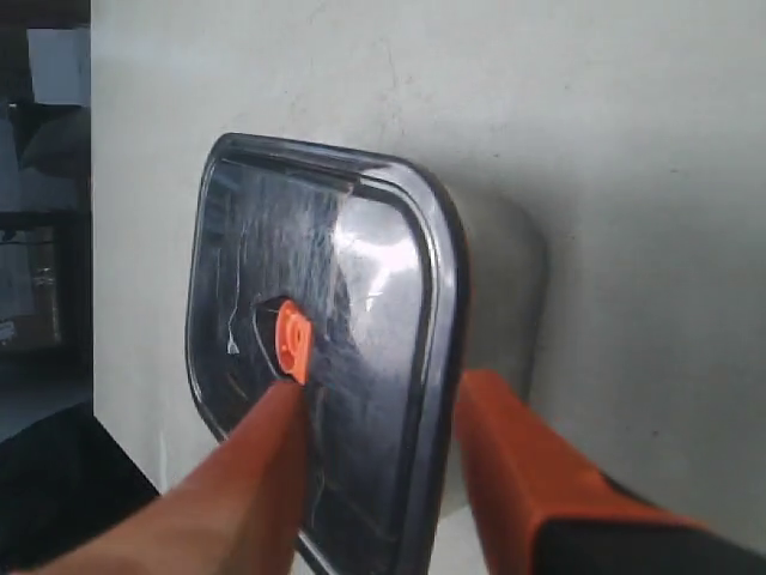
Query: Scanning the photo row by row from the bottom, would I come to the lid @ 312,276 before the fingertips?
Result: no
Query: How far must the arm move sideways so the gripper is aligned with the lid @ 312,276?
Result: 0.028 m left
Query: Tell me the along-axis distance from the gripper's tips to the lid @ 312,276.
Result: 0.118 m
